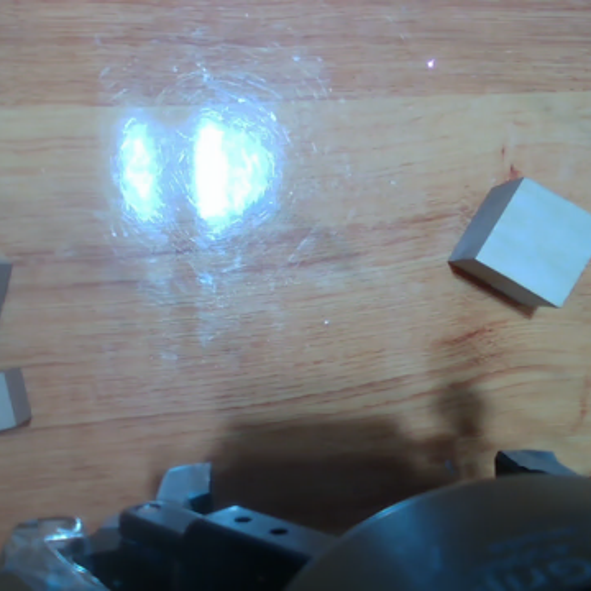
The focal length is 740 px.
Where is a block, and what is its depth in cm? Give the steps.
Location: (527, 245)
Edge pixels: (476, 213), (582, 273)
Size in the image = √((582 - 476)² + (273 - 213)²) = 122 px
Physical size ≈ 6.2 cm
Depth = focal length × physical size / size in the image = 740 × 6.2 / 122 = 37.6 cm
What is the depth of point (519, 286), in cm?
38.1
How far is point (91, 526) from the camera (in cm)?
43.0
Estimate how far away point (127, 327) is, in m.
0.43
